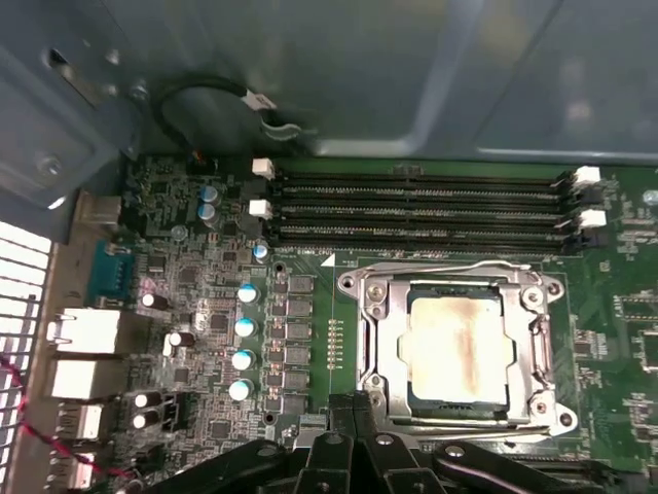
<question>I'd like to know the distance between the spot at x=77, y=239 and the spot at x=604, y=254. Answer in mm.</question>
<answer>As the crow flies, the spot at x=77, y=239 to the spot at x=604, y=254 is 235 mm.</answer>
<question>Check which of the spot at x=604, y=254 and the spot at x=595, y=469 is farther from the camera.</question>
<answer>As for the spot at x=604, y=254 and the spot at x=595, y=469, the farther away is the spot at x=604, y=254.</answer>
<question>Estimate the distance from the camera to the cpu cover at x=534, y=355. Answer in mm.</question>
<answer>The cpu cover at x=534, y=355 lies at roughly 173 mm from the camera.</answer>
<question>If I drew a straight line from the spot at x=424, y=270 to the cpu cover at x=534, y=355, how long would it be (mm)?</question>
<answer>The cpu cover at x=534, y=355 lies at a distance from the spot at x=424, y=270 of about 58 mm.</answer>
